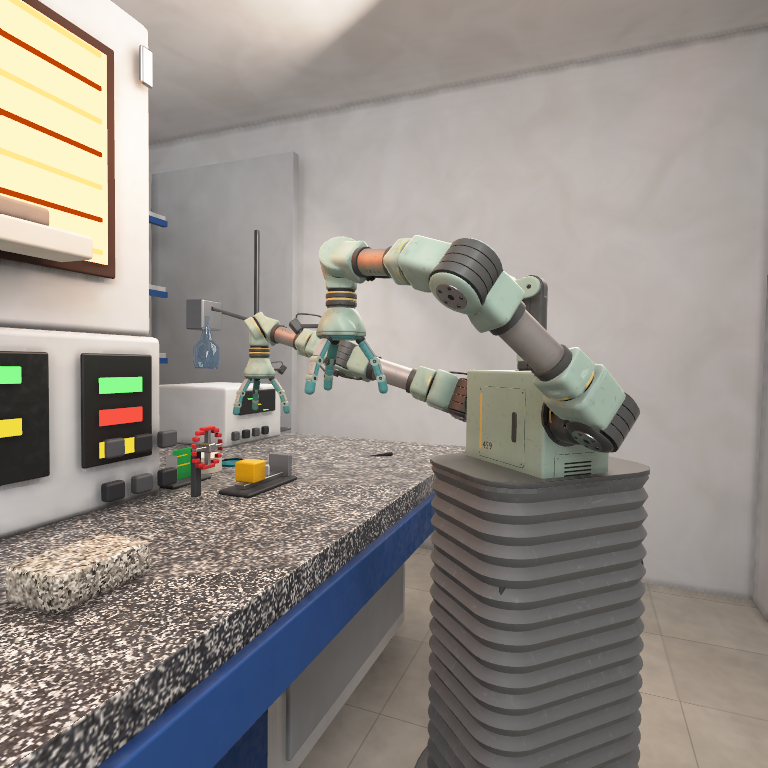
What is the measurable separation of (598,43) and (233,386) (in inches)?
105.44

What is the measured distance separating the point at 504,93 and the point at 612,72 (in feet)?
1.981

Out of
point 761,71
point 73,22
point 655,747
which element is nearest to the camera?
point 73,22

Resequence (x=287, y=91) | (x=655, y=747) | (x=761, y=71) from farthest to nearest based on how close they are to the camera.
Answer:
(x=287, y=91) > (x=761, y=71) > (x=655, y=747)

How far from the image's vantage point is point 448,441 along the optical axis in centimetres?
331.4

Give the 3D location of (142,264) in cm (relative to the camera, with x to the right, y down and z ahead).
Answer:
(-66.4, -32.8, 139.7)

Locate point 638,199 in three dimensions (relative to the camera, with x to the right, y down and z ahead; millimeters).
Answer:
(1432, -1038, 2860)

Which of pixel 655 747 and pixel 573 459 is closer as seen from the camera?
pixel 573 459

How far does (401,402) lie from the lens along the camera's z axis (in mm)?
3427

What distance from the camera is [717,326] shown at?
2.739 metres

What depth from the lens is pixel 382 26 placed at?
8.743 feet

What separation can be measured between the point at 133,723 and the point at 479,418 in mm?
820

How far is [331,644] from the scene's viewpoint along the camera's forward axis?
63.51 inches

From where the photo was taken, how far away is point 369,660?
1950 millimetres

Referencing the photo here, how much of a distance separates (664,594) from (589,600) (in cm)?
221.2

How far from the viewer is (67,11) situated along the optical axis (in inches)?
46.40

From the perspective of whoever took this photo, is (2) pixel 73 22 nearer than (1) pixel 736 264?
Yes

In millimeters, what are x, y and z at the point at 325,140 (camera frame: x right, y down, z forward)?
(-411, -1713, 3575)

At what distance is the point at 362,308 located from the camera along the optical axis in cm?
351.1

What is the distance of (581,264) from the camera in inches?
117.36

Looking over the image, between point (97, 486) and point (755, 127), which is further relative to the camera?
point (755, 127)

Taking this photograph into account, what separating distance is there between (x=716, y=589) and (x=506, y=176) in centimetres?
264.8

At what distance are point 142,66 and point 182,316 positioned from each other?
278.2 centimetres
